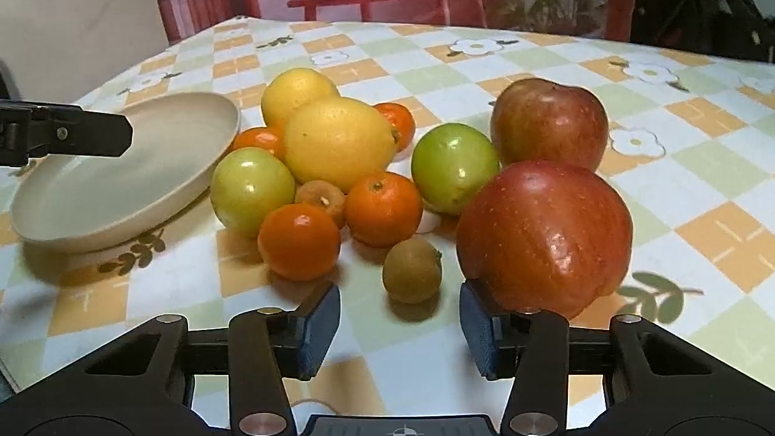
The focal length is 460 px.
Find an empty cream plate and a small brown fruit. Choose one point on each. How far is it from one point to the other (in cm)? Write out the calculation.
Empty cream plate: at (111, 195), depth: about 29.2 cm
Small brown fruit: at (412, 271), depth: about 18.9 cm
Gap in the image plane: about 21.8 cm
Depth gap = 29.2 - 18.9 = 10.3 cm
Total distance = sqrt(gap in the image plane^2 + depth gap^2) = sqrt(21.8^2 + 10.3^2) = 24.1 cm
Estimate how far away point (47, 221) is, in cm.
26.8
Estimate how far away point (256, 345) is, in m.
0.081
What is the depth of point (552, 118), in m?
0.217
